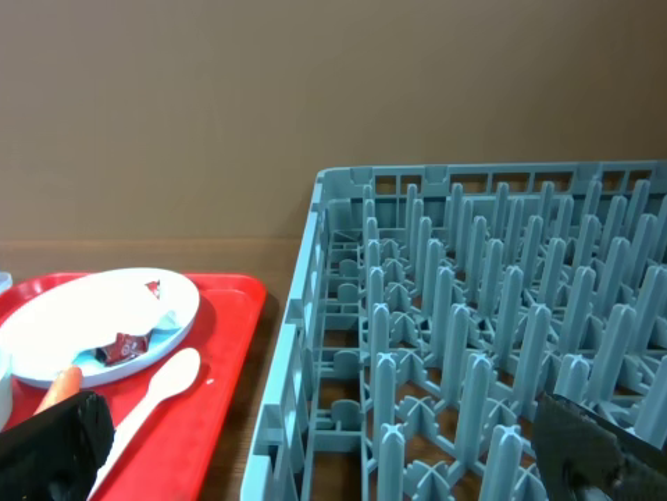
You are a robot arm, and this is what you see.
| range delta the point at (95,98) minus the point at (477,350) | 17.4 centimeters. |
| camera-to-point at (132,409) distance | 34.1 centimeters. |
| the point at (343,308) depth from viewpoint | 44.1 centimeters. |
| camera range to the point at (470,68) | 53.2 centimeters. |
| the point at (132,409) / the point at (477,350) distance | 28.1 centimeters. |
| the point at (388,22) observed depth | 51.1 centimeters. |
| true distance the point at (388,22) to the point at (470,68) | 11.0 centimeters. |
